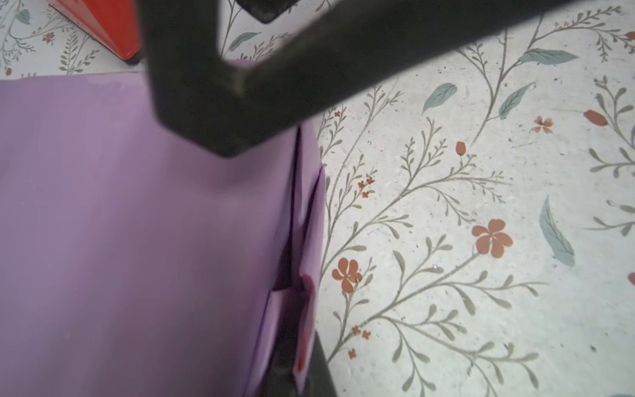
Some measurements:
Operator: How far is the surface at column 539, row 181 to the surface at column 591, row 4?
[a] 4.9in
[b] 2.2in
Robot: [a] 4.9in
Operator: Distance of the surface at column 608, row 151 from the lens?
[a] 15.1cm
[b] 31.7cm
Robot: [a] 15.1cm
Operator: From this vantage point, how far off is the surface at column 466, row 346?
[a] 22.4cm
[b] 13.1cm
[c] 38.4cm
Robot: [b] 13.1cm
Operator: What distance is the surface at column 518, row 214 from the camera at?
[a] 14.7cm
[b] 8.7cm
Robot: [a] 14.7cm
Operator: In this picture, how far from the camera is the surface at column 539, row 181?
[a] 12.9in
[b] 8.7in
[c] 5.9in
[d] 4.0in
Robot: [c] 5.9in
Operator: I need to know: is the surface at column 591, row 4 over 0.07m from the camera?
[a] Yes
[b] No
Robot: [a] Yes
